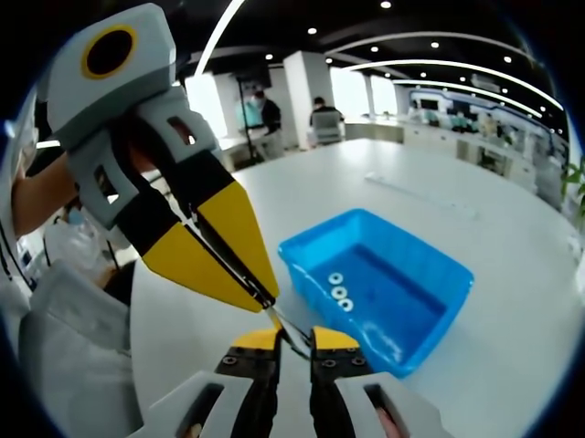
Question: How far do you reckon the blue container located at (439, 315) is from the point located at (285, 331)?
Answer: around 17.3 cm

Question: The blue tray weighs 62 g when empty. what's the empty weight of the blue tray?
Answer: The blue tray weighs 62 g empty.

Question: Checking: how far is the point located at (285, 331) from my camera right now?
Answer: around 8.9 cm

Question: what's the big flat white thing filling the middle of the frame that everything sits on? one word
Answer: Table

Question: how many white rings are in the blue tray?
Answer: There are three white rings in the tray.

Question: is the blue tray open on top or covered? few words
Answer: open on top

